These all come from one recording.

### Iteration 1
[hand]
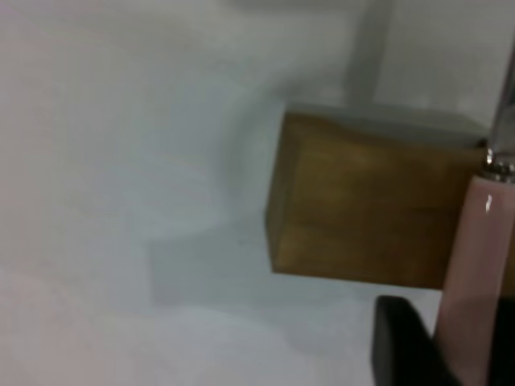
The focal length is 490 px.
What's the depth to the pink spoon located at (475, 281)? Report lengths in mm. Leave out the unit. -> 110
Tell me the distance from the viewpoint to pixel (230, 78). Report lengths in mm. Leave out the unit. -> 134
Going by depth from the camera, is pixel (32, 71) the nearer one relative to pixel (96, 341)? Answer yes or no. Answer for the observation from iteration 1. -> Yes.
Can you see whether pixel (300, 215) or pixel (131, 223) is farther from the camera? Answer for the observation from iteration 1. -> pixel (131, 223)

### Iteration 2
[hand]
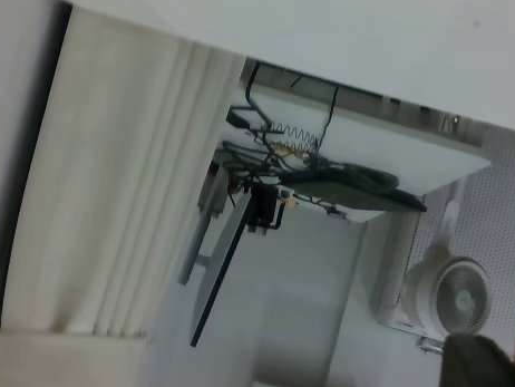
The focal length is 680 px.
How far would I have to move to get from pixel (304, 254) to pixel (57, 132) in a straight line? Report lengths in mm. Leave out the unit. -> 2037
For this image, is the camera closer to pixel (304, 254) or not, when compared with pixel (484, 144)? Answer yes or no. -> No.
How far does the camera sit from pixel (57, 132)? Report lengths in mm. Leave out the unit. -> 704
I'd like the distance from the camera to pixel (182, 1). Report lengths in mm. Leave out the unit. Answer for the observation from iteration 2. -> 604
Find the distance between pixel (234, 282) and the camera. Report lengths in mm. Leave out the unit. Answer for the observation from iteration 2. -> 2680
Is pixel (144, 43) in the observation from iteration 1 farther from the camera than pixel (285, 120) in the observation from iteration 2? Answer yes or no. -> No.
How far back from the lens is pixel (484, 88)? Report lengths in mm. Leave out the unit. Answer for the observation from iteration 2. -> 599
